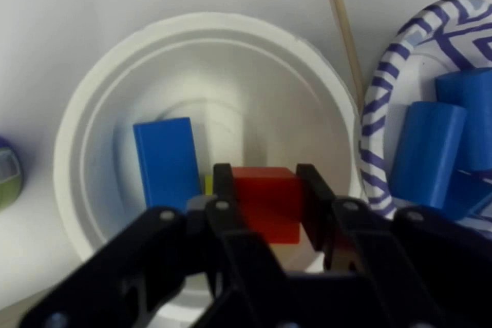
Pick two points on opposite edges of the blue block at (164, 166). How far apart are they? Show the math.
Physical size ~ 3.3 cm
Endpoints: (141, 170), (196, 162)
Size in the image = sqrt((196 - 141)**2 + (170 - 162)**2) = 56 px
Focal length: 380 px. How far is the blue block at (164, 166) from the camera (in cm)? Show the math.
Depth = focal length * physical size / size in the image = 380 * 3.3 / 56 = 22.4 cm
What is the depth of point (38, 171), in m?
0.241
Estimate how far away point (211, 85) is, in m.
0.234
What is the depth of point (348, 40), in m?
0.254
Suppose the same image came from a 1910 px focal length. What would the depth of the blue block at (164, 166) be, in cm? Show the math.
Depth = focal length * physical size / size in the image = 1910 * 3.3 / 56 = 112.6 cm
